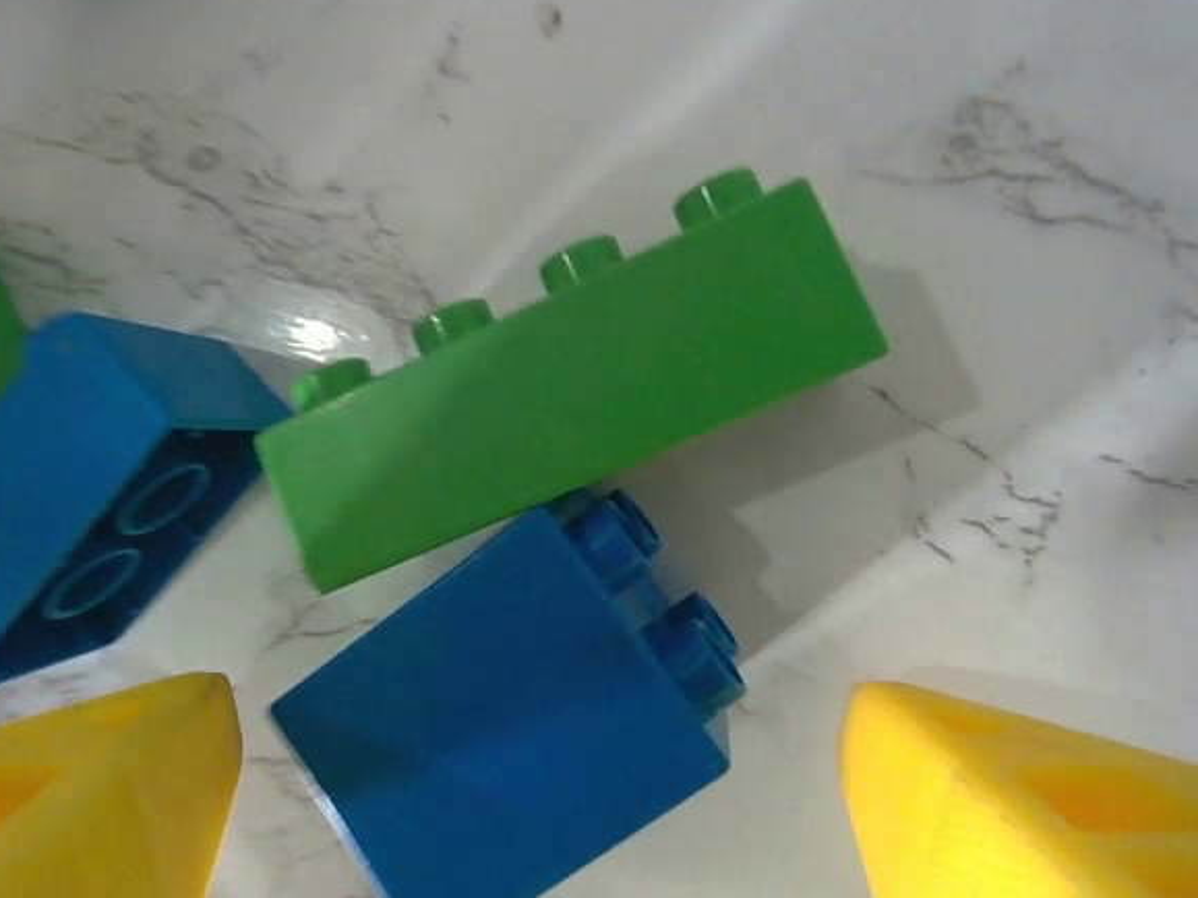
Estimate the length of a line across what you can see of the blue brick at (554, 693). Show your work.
Actual size: about 4.8 cm
Endpoints: (346, 845), (691, 594)
Apparent size = sqrt((691 - 346)^2 + (845 - 594)^2) = 427 px
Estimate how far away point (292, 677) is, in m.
0.12
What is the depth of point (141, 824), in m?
0.07
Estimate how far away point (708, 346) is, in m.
0.08
